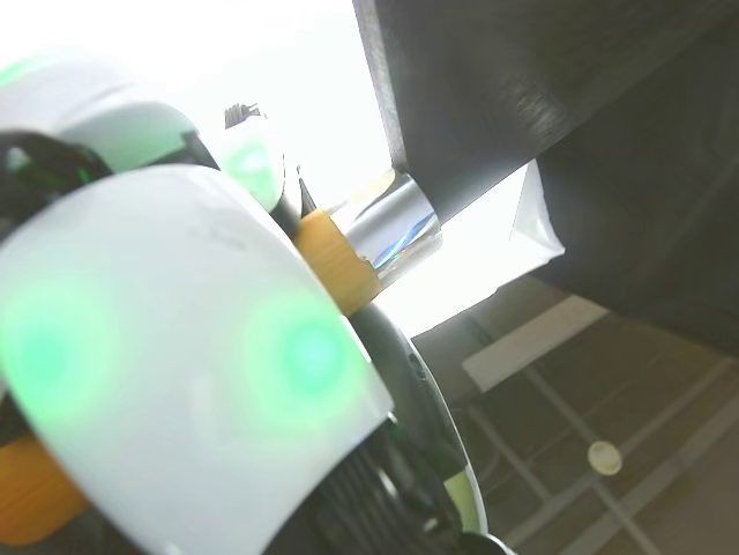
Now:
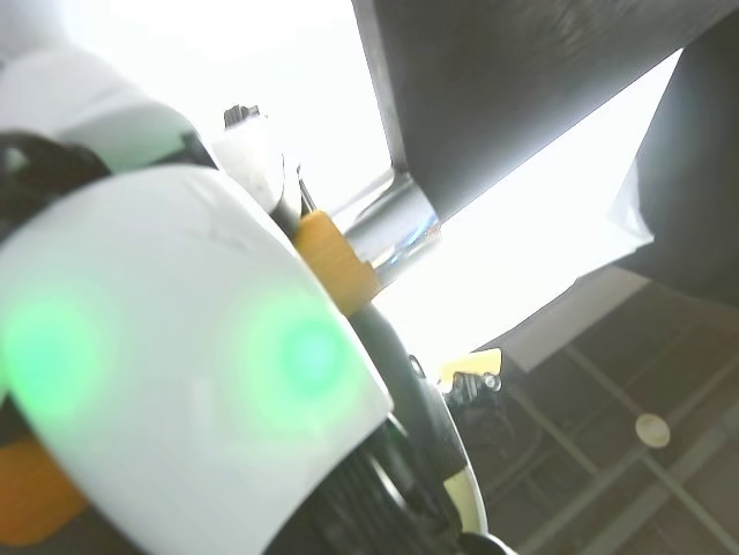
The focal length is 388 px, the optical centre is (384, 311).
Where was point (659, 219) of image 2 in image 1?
[566, 230]
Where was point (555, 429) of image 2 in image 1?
[511, 453]
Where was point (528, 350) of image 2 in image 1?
[485, 369]
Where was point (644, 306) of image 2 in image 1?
[606, 337]
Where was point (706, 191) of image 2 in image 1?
[611, 209]
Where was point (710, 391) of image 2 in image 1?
[664, 423]
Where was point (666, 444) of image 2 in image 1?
[617, 472]
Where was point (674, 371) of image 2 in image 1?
[632, 402]
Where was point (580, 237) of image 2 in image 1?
[489, 243]
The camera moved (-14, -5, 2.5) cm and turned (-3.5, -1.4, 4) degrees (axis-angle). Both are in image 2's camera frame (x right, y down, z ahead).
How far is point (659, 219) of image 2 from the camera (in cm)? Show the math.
Same point in image 1: (566, 230)
Lens distortion: too large to triangulate
Depth by eye: about 67.6 cm
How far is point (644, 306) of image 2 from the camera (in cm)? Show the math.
Same point in image 1: (606, 337)
Lens distortion: too large to triangulate
Depth by eye: about 219.4 cm
